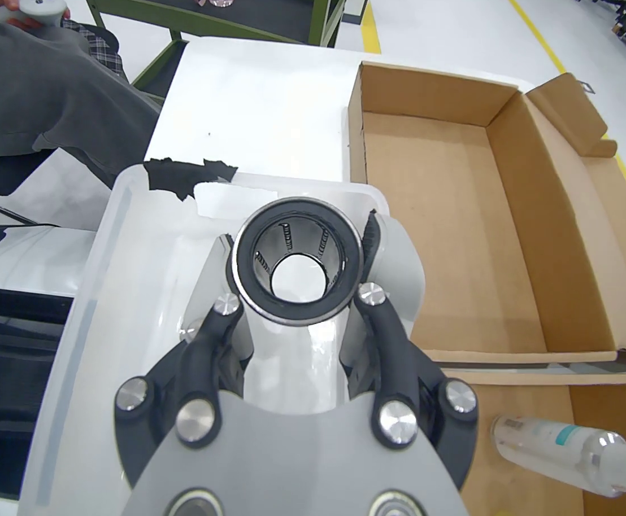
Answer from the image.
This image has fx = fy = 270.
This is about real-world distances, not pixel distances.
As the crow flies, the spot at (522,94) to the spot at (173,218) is 44.1 cm.
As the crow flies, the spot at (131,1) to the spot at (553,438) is 109.0 cm.
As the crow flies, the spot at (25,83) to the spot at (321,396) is 50.9 cm.
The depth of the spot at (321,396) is 24.5 cm.
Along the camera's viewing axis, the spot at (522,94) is 31.5 cm out.
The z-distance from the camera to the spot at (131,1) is 59.1 cm.
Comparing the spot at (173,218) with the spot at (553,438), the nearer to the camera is the spot at (553,438).
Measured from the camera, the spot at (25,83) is 29.3 cm away.
